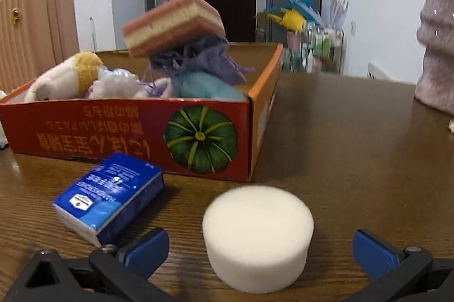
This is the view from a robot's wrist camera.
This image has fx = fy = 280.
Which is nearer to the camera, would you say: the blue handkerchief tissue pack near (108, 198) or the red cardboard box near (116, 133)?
blue handkerchief tissue pack
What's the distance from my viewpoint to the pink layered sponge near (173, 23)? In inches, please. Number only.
7.8
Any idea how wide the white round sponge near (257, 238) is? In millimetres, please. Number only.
54
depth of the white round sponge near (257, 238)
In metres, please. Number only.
0.130
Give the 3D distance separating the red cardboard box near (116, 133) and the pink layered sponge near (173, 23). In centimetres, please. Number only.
10.2
